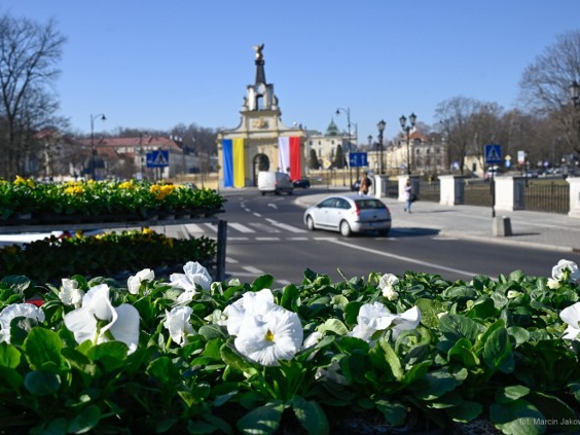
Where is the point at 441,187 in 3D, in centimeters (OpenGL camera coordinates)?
(845, 166, -3969)

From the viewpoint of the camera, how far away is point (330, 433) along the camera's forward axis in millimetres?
2111

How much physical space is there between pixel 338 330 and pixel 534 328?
818 mm

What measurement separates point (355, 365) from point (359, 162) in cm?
4872

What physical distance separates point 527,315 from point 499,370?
2.68 feet

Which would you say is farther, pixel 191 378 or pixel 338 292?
pixel 338 292

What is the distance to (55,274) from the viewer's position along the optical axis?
29.8 feet

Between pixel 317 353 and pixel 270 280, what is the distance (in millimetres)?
1094

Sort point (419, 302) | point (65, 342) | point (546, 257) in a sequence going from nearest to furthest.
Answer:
point (65, 342) < point (419, 302) < point (546, 257)

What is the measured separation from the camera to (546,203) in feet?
115

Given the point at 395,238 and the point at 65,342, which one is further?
the point at 395,238

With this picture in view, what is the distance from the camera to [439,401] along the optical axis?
215 centimetres

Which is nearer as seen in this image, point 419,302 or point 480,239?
point 419,302

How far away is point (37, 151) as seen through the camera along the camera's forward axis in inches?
2286

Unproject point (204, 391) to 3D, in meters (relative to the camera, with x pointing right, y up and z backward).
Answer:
(-0.25, -0.51, -2.06)

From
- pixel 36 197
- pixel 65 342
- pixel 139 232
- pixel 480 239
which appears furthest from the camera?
pixel 480 239

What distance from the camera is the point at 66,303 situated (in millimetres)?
3048

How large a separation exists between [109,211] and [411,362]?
7.55 meters

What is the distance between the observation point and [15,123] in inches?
2306

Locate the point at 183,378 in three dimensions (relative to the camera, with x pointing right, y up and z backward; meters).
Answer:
(-0.32, -0.49, -2.15)

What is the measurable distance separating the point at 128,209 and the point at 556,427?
7.85 m

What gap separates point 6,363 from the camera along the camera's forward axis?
1907mm

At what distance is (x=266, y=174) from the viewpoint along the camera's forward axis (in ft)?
220
